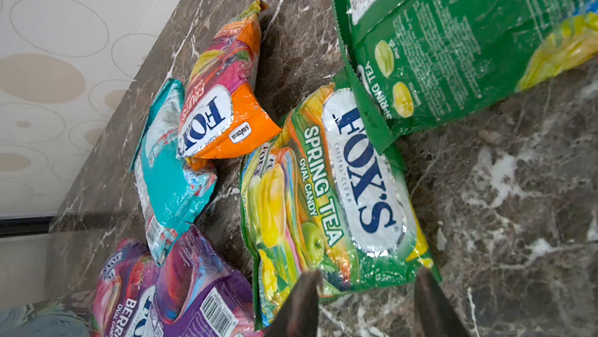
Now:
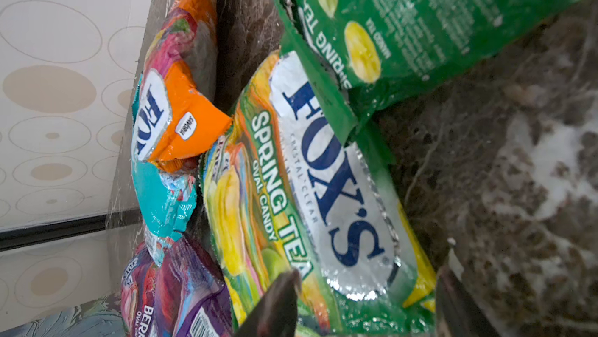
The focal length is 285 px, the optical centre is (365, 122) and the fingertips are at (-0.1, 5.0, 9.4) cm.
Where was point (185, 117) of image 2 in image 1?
[241, 125]
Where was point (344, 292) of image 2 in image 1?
[365, 251]
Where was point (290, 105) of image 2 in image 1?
[336, 123]
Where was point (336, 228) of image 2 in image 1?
[364, 206]
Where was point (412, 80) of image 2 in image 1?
[429, 120]
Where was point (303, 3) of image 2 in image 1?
[365, 64]
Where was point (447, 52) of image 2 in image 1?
[452, 107]
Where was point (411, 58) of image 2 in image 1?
[432, 107]
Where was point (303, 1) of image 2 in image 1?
[366, 63]
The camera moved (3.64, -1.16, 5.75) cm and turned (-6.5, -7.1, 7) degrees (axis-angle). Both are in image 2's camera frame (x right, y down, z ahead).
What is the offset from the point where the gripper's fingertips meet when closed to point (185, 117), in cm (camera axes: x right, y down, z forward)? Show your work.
Match in image 1: (241, 125)
Lens distortion: small
With the camera's turn undone = (241, 125) rotated by (6.5, 7.1, -7) degrees = (280, 106)
Shift in x = 280 − 185 = 95 px
Pixels from centre = 280 − 365 = -85 px
Depth = (focal length × move right − pixels from centre × move ahead) ÷ shift = (285 × 3.64 − (-85) × 5.75) ÷ 95 = (1037.4 − (-488.75)) ÷ 95 = 1526.15 ÷ 95 = 16.1 cm
Right of the camera = (x − centre x) × depth ÷ focal length = (185 − 365) × 16.1 ÷ 285 = -10.2 cm
Down from the camera = (y − centre y) × depth ÷ focal length = (117 − 122) × 16.1 ÷ 285 = -0.3 cm
From the fingertips = (right, down, depth) − fingertips = (-10.2, -0.3, 16.1) − (-0.1, 5.0, 9.4) = (-10.1, -5.3, 6.7) cm
Would the fingertips close on that exact spot? no
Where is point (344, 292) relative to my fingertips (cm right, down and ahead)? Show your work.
Match in image 1: (365, 251)
Lens distortion: small
With the camera's turn undone = (365, 251) rotated by (6.5, 7.1, -7) degrees = (413, 212)
Shift in y = 212 − 292 = -80 px
Pixels from centre = 212 − 122 = 90 px
Depth = (focal length × move down − pixels from centre × move ahead) ÷ shift = (285 × (-1.16) − 90 × 5.75) ÷ (-80) = (-330.6 − 517.5) ÷ (-80) = -848.1 ÷ (-80) = 10.6 cm
Right of the camera ≈ -0.8 cm
Down from the camera ≈ 5.9 cm
From the fingertips = (right, down, depth) − fingertips = (-0.8, 5.9, 10.6) − (-0.1, 5.0, 9.4) = (-0.7, 0.9, 1.2) cm
Would the fingertips close on that exact spot? maybe
